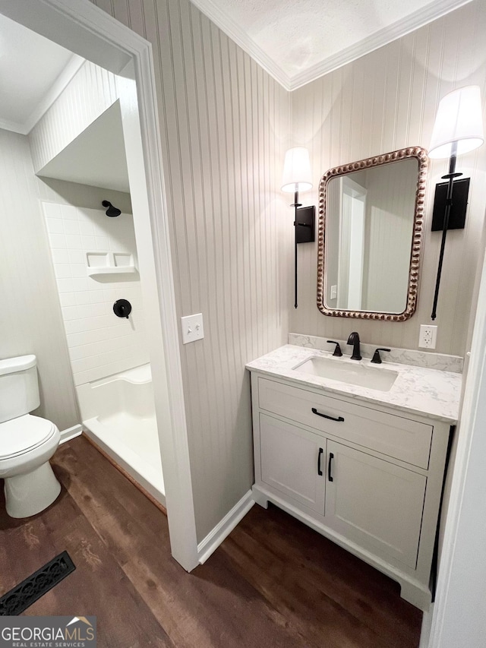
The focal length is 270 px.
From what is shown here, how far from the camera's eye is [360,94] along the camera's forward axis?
137cm

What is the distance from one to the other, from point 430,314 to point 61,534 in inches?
92.3

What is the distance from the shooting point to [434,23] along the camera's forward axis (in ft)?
3.79

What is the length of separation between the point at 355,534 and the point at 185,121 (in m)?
1.97

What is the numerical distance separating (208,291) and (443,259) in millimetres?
1135

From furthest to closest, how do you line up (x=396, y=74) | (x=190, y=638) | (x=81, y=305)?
(x=81, y=305) > (x=396, y=74) > (x=190, y=638)

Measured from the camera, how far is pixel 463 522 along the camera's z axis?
490 millimetres

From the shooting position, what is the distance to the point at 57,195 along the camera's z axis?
212 centimetres

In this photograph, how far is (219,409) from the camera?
4.49ft

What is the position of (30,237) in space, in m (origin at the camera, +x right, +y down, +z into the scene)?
(-1.62, -0.66, 2.03)

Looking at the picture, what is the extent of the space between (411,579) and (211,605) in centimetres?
87

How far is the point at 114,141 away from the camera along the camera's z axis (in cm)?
150

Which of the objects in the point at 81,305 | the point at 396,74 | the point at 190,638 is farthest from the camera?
the point at 81,305

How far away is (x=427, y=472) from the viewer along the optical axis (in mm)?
1023

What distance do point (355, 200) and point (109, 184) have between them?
2.02 meters

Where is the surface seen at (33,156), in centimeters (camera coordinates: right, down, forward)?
(-155, -123, 196)

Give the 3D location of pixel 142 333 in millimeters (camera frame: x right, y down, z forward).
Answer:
(-1052, 103, 2773)

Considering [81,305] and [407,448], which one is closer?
[407,448]

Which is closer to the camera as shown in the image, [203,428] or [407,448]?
[407,448]

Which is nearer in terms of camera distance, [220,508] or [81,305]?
[220,508]

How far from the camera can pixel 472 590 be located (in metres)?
0.49

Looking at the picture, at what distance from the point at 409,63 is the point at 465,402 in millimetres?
1534

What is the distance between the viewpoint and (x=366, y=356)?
61.6 inches
